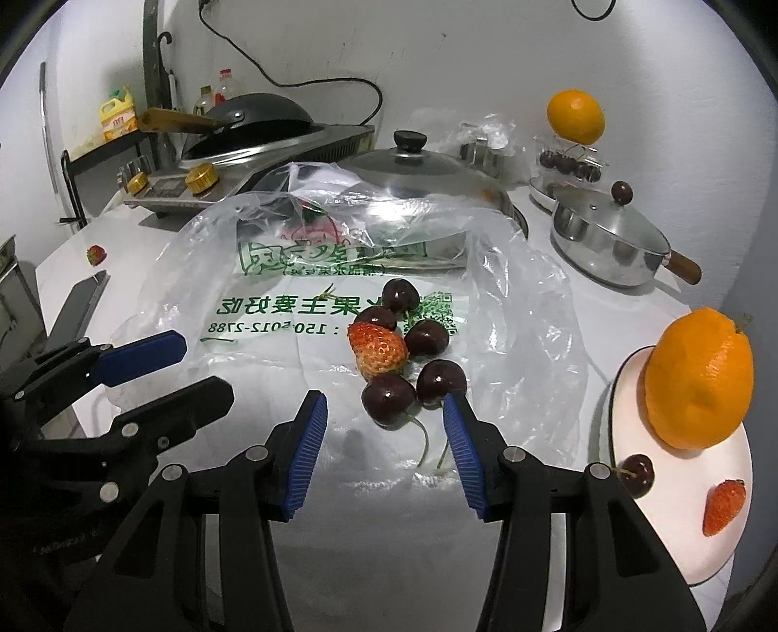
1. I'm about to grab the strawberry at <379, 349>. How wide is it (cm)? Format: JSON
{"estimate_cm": 2.9}
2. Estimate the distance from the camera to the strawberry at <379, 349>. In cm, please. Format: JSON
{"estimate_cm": 16.7}
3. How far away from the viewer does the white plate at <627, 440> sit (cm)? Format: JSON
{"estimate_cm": 13.3}
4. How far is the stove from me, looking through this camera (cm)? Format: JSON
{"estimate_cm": 39.0}
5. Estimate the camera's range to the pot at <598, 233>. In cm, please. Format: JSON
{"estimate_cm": 23.9}
